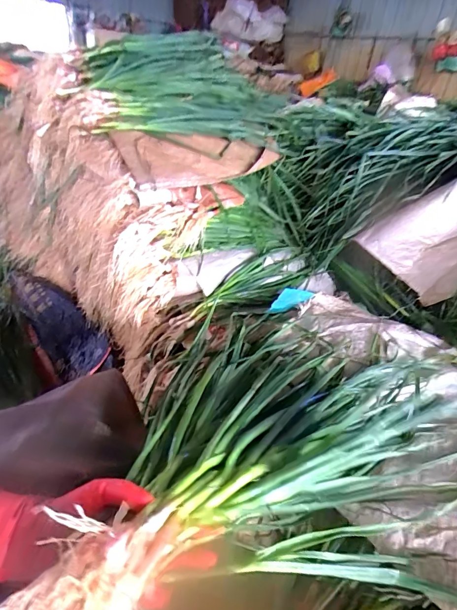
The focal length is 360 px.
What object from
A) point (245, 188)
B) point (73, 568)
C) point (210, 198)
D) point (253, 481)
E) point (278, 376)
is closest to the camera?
point (73, 568)

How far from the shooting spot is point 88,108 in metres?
0.84

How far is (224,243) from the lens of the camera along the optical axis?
2.991 feet

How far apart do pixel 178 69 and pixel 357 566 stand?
112.2cm

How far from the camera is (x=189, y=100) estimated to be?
3.217 ft

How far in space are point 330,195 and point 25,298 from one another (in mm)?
946

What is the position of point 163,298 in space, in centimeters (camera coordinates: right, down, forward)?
(-14.2, -1.3, 78.0)

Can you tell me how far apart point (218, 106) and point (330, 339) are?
29.06 inches

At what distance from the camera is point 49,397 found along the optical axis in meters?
0.45

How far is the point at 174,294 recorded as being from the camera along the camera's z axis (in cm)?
79.7

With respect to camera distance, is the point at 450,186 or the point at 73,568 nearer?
the point at 73,568

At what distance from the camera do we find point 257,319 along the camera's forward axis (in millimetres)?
729

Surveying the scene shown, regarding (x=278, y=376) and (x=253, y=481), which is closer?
(x=253, y=481)

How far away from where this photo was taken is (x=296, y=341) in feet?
2.08

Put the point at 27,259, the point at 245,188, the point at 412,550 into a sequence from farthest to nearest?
1. the point at 27,259
2. the point at 245,188
3. the point at 412,550

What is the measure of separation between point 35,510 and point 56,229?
2.947 feet

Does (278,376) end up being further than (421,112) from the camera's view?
No

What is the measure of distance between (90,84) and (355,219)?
2.540 ft

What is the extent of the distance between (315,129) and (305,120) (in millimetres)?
45

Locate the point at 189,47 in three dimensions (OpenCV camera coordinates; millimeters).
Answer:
(-104, -693, 964)

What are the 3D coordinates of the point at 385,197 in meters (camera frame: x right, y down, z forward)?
(0.409, -0.280, 0.935)

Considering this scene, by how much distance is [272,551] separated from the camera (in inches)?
13.78

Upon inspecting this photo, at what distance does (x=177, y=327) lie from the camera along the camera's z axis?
0.75 m
